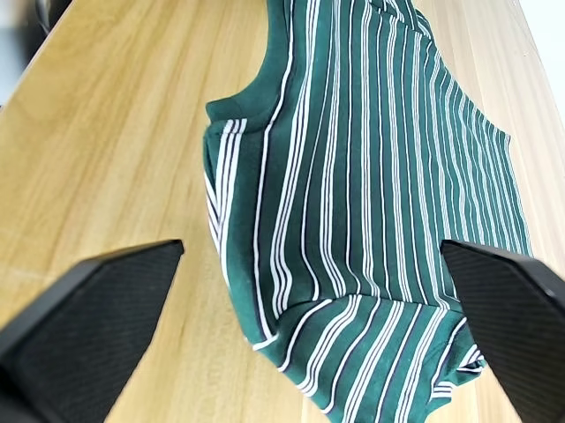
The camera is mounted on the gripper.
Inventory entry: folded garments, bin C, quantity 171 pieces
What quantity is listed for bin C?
171 pieces
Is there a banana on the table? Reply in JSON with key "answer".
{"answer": "no"}
Which would the camera see as farther away: point (312, 130) or point (468, 134)?
point (468, 134)
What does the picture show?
A green garment with white and dark stripes lies partly folded on a light wooden surface, with two dark gripper fingers at the sides.
Compute the depth of the shirt located at (371, 175) in camera coordinates. Give it in inches. Just the number.
9
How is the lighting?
The scene is brightly lit, with the upper right looking washed out.
Less than 2 inches from the camera: is that where point (111, 324) is? (yes/no)
No
